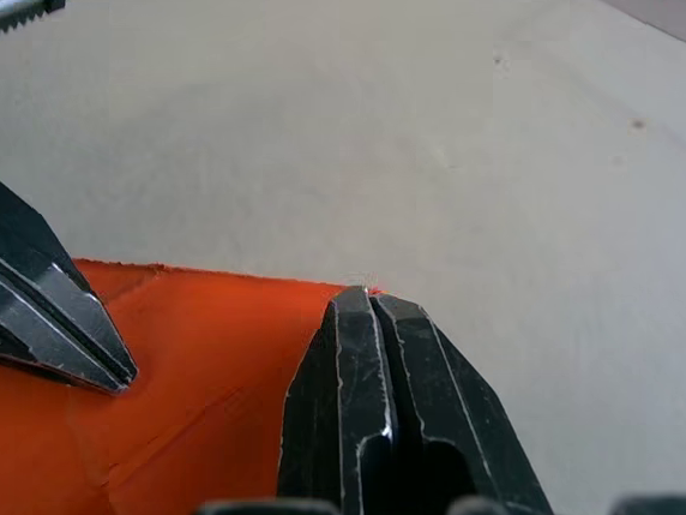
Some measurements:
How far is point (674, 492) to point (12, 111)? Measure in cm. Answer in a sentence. It's about 21.9 centimetres.
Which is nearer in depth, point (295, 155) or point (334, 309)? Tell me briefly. Looks like point (334, 309).
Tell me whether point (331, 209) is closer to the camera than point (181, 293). nope
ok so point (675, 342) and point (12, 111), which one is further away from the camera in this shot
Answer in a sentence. Point (12, 111) is the farther one.
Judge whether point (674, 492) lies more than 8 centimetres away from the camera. yep
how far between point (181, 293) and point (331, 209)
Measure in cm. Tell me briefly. Roughly 5.0 centimetres in a straight line.
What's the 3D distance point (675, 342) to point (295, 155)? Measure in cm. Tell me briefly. Around 12.1 centimetres.
